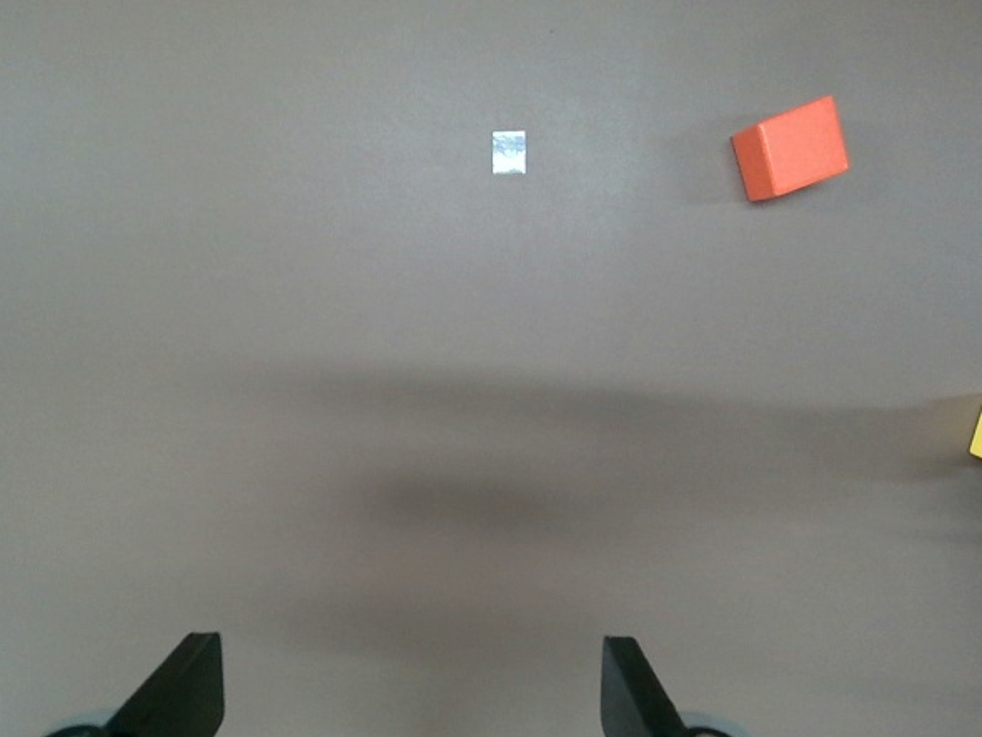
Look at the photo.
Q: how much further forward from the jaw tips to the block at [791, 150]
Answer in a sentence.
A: In the gripper's forward direction, the gap from the tips to the block at [791, 150] measures 27.4 cm.
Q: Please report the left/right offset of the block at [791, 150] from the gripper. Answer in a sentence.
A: The horizontal offset in the image from the tool tip to the block at [791, 150] is 23.0 cm to the right.
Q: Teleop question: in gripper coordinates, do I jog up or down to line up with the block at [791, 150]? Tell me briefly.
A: It's up in the gripper's frame.
